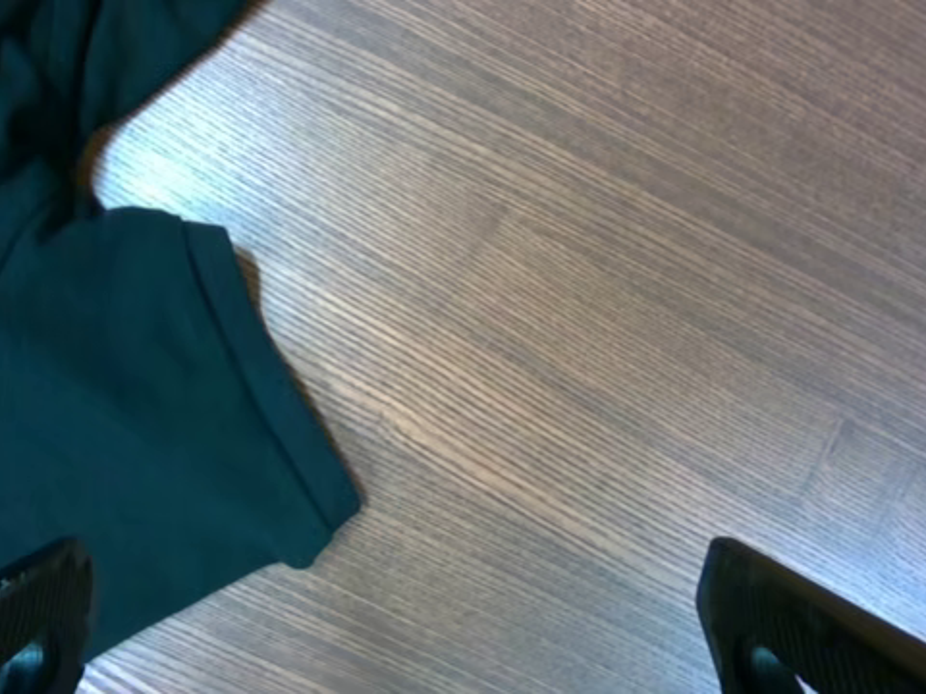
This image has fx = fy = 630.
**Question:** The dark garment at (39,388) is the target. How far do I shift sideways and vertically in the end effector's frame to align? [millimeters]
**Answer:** 124 mm to the left, 34 mm down

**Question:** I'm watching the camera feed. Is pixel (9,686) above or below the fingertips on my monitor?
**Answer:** below

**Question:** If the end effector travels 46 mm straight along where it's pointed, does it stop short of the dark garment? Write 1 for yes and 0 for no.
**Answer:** 1

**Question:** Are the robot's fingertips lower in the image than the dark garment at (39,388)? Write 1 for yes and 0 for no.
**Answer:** 1

